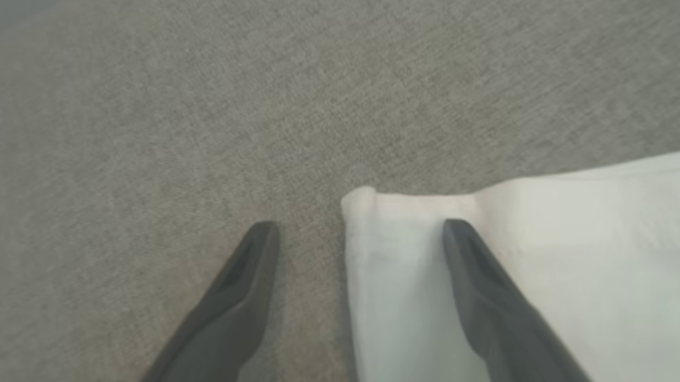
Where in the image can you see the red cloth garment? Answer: I can't tell, because I don't see any red cloth garment.
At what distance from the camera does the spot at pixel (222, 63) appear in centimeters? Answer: 13.4 centimeters.
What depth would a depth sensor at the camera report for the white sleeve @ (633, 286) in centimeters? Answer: 9.0 centimeters.
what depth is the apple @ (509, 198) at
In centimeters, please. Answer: No apple in view, so I can't say.
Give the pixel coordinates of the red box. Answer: I don't see a red box.
